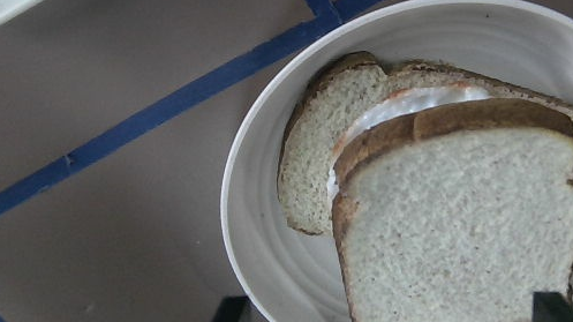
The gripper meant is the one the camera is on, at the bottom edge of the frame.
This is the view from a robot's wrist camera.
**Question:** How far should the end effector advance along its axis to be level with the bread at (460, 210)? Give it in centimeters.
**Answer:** 5.8cm

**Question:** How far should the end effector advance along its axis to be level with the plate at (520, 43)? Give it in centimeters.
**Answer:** 7.5cm

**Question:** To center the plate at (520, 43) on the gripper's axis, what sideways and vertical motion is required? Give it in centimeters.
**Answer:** Right by 6.0cm; up by 8.2cm

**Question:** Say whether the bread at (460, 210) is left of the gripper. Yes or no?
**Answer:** No

